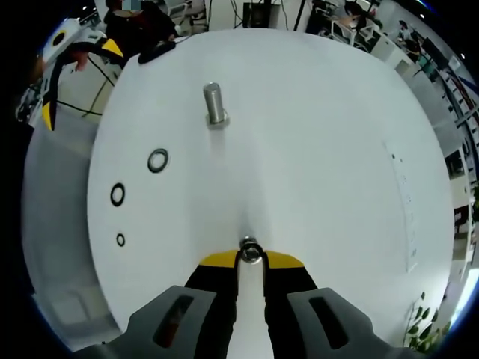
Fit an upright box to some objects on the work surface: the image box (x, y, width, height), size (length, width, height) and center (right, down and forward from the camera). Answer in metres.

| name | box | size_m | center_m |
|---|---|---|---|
| silver metal bolt | [203, 82, 25, 46] | [0.023, 0.022, 0.066] | [-0.030, -0.085, 0.179] |

